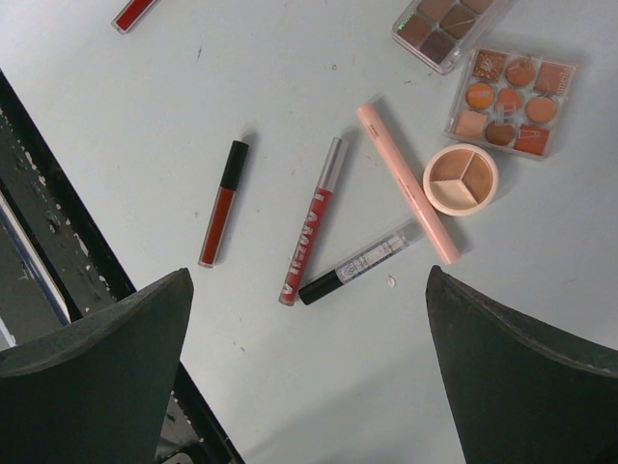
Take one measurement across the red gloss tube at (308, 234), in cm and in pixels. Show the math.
Real size ≈ 13.1 cm
Opposite edges: (284, 303), (341, 140)
Size in pixels = sqrt((341 - 284)^2 + (303 - 140)^2) = 173 px
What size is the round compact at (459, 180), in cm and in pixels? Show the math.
Real size ≈ 4.8 cm
Opposite edges: (423, 180), (497, 180)
Size in pixels = 497 - 423 = 74 px
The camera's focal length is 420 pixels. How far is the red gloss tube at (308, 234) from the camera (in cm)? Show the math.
Distance from the camera = focal length * real size / size in pixels = 420 * 13.1 / 173 = 31.8 cm
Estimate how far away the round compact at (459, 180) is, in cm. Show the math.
Distance from the camera = focal length * real size / size in pixels = 420 * 4.8 / 74 = 27.2 cm
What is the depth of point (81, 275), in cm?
37.9
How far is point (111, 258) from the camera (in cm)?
37.9
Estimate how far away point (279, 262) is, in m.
0.33
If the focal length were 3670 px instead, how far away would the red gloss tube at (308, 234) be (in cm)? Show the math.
Distance from the camera = focal length * real size / size in pixels = 3670 * 13.1 / 173 = 277.9 cm
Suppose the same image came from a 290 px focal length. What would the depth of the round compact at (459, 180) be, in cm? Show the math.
Distance from the camera = focal length * real size / size in pixels = 290 * 4.8 / 74 = 18.8 cm
